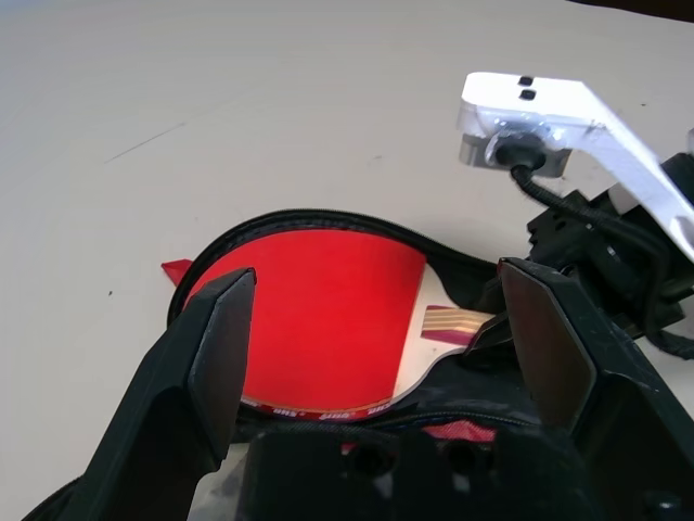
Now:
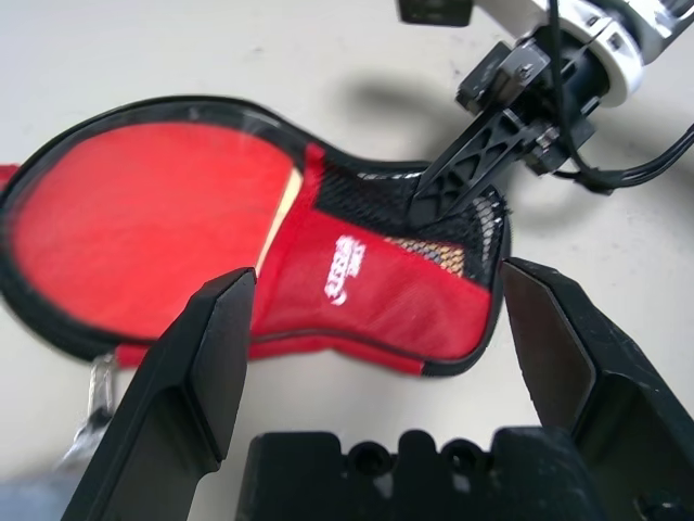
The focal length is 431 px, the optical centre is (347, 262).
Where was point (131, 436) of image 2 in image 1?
on the gripper
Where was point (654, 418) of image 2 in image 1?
on the gripper
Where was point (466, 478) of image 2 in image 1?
on the gripper
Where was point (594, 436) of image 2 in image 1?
on the gripper
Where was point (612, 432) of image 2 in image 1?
on the gripper
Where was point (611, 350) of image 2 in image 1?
on the gripper
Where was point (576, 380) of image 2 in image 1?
on the gripper
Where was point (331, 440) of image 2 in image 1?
on the gripper
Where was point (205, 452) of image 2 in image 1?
on the gripper
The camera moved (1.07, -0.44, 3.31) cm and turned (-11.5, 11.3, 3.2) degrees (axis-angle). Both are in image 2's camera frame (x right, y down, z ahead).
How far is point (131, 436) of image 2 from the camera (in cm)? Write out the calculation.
Same point in image 1: it moves with the camera, so can't triangulate
Estimated depth: about 7.1 cm
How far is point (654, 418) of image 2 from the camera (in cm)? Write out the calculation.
Same point in image 1: it moves with the camera, so can't triangulate
Estimated depth: about 7.0 cm
